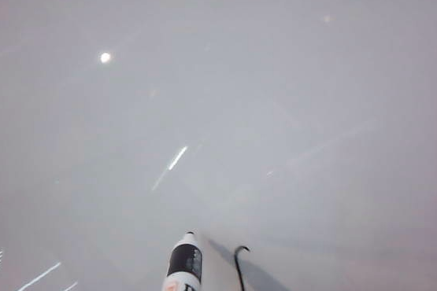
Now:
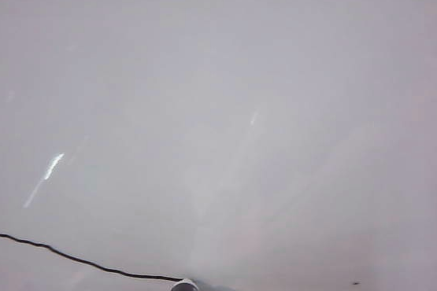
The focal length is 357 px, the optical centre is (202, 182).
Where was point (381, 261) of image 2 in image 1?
out of view
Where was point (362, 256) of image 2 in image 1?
out of view
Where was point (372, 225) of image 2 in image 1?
out of view
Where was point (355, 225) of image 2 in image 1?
out of view
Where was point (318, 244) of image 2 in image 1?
out of view
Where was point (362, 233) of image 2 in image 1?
out of view
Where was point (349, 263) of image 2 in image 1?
out of view
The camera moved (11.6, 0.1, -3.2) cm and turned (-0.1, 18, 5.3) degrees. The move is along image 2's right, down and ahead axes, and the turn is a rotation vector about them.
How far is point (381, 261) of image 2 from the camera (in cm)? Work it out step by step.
Same point in image 1: out of view, so can't triangulate
Depth ≈ 16.8 cm
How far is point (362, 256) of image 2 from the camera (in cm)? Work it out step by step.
Same point in image 1: out of view, so can't triangulate
Depth ≈ 16.9 cm
